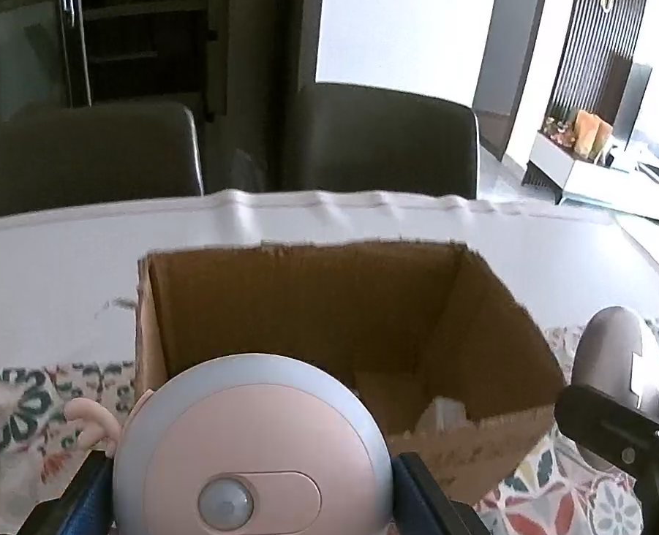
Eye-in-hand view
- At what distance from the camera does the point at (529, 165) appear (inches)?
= 106.8
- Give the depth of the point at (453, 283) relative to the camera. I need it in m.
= 0.344
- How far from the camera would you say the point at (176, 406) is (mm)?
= 92
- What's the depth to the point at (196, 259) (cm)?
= 27.1
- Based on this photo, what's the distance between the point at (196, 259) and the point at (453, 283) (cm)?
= 19.4
